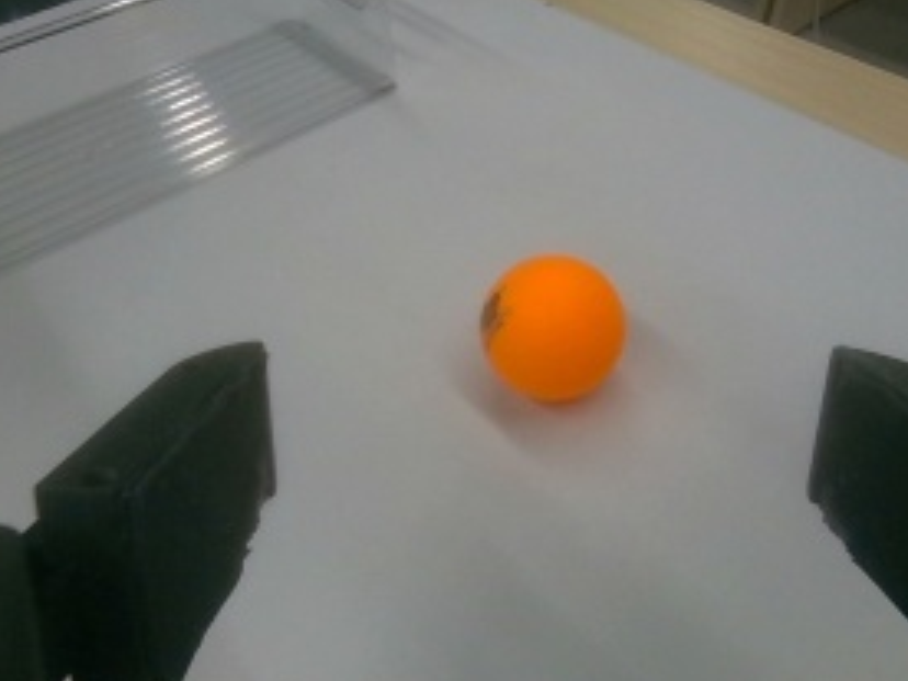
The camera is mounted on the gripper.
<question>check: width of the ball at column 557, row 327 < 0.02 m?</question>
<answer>No.</answer>
